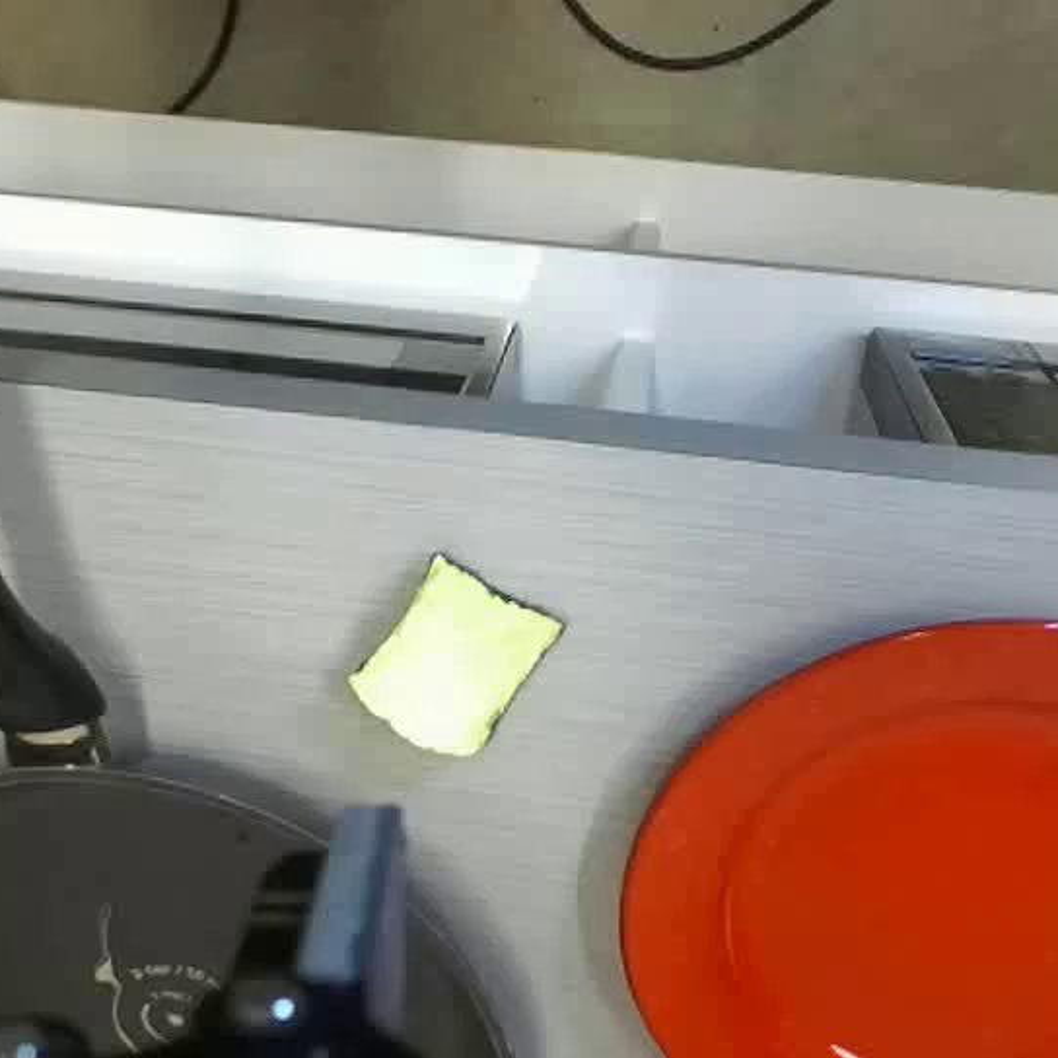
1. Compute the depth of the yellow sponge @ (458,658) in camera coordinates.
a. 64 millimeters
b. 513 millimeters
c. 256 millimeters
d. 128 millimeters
b. 513 millimeters
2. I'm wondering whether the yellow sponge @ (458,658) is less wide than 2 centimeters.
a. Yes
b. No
b. No
